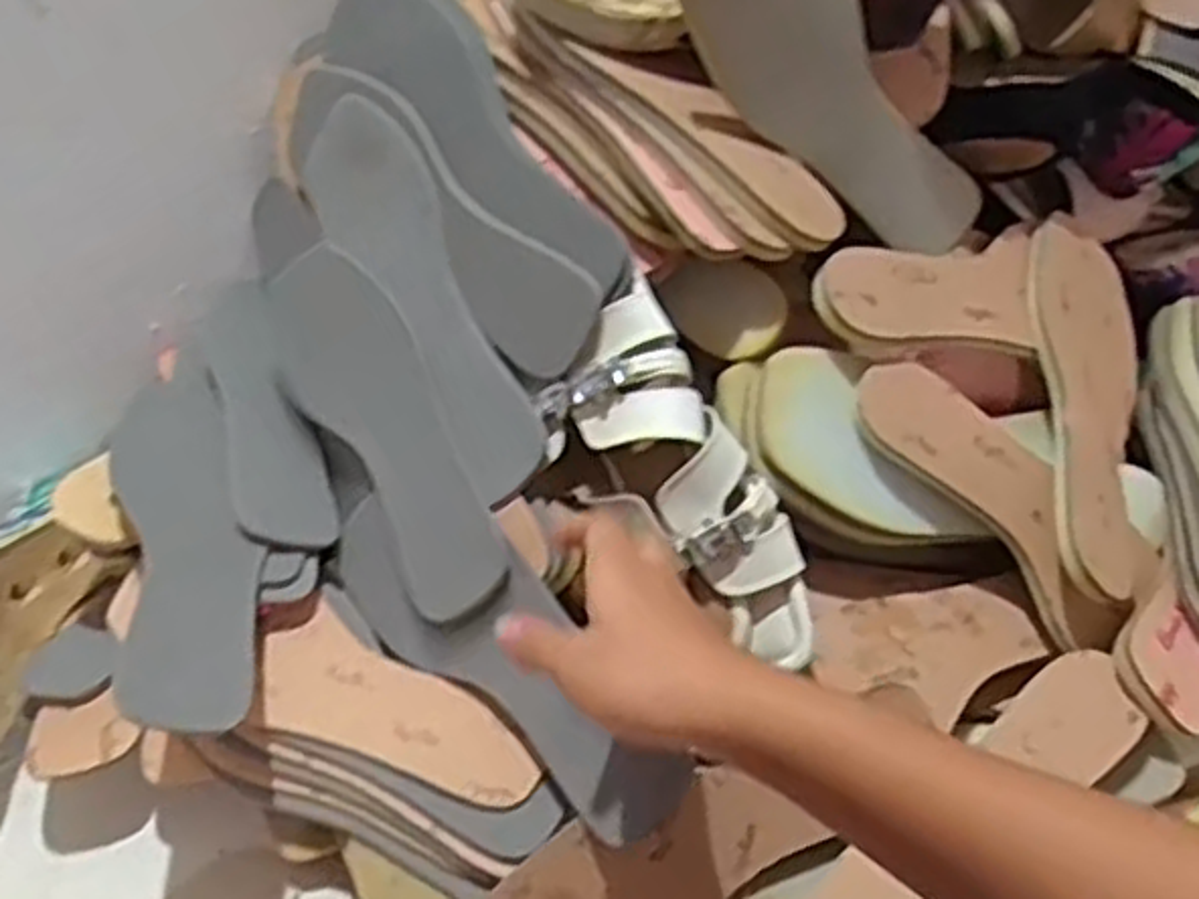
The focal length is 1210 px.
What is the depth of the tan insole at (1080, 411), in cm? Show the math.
Opposite edges: (1065, 227), (1114, 602)
Real span: about 20.5 cm
Span in the image = sqrt((1114 - 1065)^2 + (602 - 227)^2) = 378 px
Depth = focal length * real span / span in the image = 1210 * 20.5 / 378 = 65.6 cm
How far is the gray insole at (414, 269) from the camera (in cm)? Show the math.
Opposite edges: (328, 113), (529, 477)
Real span: about 22.2 cm
Span in the image = sqrt((529 - 328)^2 + (477 - 113)^2) = 416 px
Depth = focal length * real span / span in the image = 1210 * 22.2 / 416 = 64.6 cm
